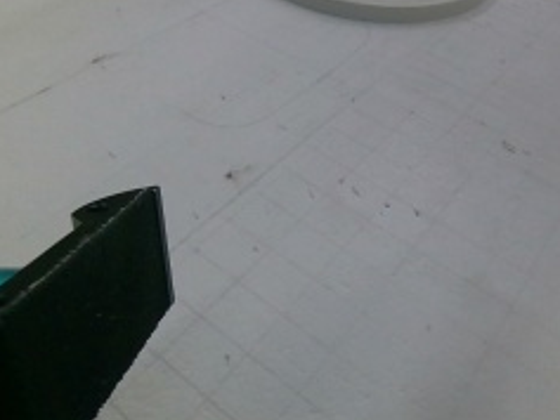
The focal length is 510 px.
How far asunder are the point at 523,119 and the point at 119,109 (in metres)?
0.223

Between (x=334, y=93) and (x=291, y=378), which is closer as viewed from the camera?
(x=291, y=378)

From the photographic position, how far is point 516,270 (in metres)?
0.213

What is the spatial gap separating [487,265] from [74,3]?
0.301 m

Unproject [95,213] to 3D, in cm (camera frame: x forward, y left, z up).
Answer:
(8.8, 2.9, 0.0)

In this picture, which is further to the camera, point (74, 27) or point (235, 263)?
point (74, 27)

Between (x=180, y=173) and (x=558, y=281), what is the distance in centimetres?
17.8

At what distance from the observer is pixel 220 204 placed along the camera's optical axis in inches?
9.34

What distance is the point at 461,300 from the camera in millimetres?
204

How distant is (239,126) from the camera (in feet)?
0.891

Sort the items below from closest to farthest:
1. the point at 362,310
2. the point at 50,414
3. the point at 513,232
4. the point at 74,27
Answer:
the point at 50,414, the point at 362,310, the point at 513,232, the point at 74,27

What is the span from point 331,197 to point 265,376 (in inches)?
3.50

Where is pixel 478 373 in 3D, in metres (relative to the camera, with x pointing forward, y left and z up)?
(0.184, -0.074, -0.061)

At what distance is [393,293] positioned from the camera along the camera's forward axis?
8.13 inches

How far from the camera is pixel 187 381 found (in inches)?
7.31

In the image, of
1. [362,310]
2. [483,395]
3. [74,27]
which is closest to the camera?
[483,395]

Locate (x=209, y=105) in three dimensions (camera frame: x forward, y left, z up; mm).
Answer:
(281, 37, 57)

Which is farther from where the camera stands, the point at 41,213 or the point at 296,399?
the point at 41,213

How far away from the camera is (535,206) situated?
0.777ft

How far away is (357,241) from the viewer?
223mm

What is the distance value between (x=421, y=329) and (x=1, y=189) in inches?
7.39

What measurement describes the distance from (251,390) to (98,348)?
11.6cm

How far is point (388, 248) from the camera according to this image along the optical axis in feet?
0.724
